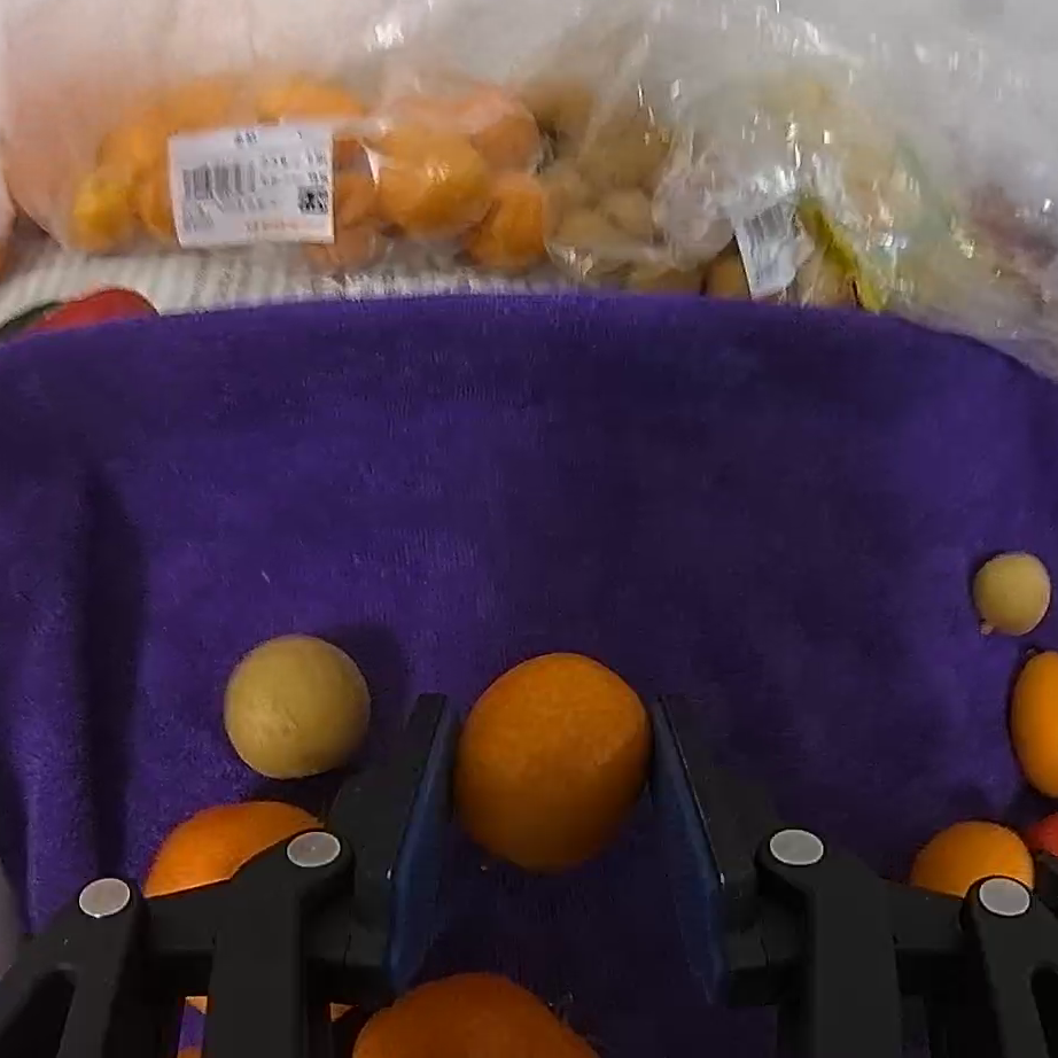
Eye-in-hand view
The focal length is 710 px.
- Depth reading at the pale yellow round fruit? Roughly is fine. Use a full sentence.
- Looking through the camera, the pale yellow round fruit is about 5 in away.
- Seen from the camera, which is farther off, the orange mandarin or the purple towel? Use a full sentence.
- In this photo, of the orange mandarin and the purple towel, the more distant one is the purple towel.
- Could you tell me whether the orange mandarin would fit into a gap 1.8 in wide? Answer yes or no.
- Yes
